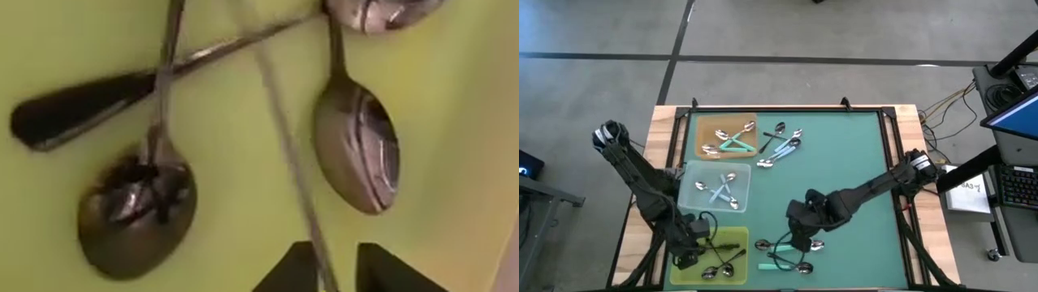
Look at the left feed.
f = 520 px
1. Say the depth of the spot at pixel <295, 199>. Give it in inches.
About 8.5 inches.
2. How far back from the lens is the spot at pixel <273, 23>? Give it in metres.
About 0.194 metres.
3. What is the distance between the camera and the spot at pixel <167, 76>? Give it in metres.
About 0.180 metres.
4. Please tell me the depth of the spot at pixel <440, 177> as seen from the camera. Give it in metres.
About 0.234 metres.
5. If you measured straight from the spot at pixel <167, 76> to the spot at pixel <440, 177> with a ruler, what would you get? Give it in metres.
About 0.132 metres.
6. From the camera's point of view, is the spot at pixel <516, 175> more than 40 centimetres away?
No.
